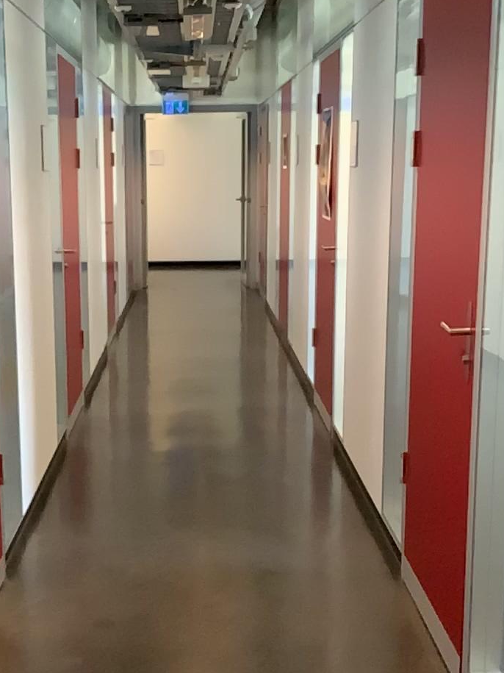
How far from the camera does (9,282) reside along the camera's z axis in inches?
180

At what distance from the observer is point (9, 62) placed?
476 centimetres

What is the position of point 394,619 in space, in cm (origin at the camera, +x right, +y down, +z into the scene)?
(48, 95, 398)

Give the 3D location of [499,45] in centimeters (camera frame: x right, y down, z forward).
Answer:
(66, -77, 326)

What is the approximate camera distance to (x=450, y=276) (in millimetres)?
3815

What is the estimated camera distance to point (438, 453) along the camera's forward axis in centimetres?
393

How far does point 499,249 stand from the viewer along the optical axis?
3.28 m

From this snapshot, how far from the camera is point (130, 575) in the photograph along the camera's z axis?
4.35 meters

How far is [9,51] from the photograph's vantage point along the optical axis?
4777 millimetres

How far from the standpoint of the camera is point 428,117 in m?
3.97

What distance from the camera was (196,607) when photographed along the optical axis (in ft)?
13.3
